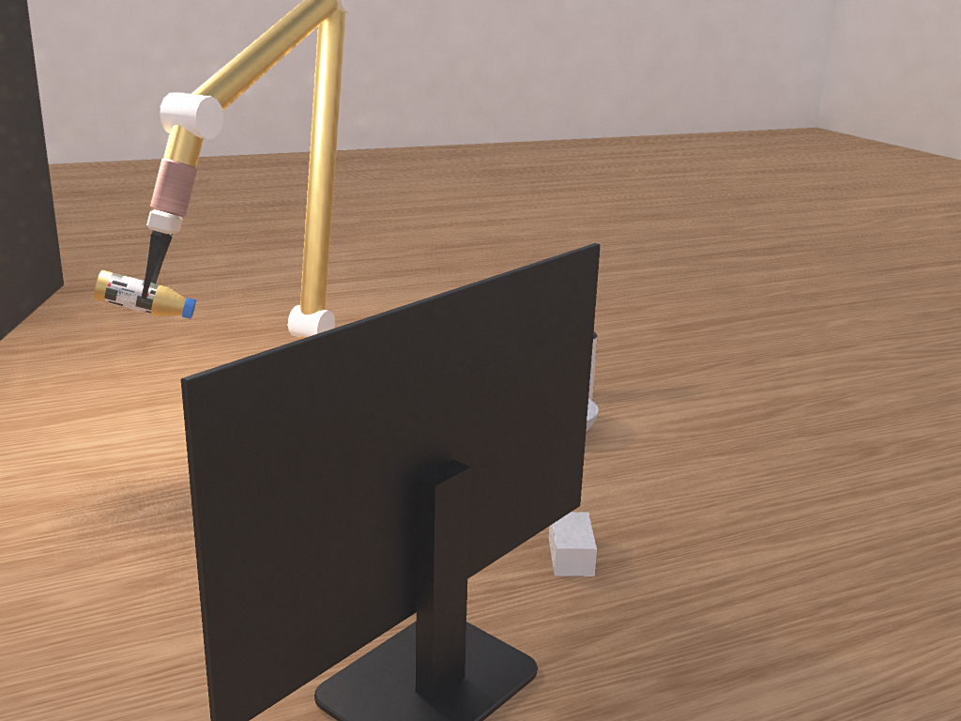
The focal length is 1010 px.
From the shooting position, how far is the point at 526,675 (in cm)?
115.3

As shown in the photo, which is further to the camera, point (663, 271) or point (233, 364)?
point (663, 271)

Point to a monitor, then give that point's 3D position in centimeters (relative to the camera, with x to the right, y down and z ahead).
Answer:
(387, 494), at (-9.2, 13.2, 99.3)

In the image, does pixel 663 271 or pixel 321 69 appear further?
pixel 663 271

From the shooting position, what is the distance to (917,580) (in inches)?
54.05

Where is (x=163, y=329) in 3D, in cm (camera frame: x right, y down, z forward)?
(-68.6, -6.6, 218.1)

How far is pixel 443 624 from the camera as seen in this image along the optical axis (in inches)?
42.63

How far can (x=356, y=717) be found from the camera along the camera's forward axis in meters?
1.081

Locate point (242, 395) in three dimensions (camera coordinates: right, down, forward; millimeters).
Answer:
(-193, 29, 816)

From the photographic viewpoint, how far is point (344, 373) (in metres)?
0.901

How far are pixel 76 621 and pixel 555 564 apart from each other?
609 mm

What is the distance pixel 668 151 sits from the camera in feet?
14.486

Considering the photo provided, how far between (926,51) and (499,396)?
421.6 centimetres

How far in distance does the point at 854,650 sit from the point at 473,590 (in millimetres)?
477

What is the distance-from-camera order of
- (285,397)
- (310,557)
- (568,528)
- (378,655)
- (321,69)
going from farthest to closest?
(321,69)
(568,528)
(378,655)
(310,557)
(285,397)

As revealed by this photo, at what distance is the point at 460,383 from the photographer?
40.83 inches

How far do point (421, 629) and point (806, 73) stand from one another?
4.662 meters

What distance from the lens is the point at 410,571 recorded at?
1.056 m
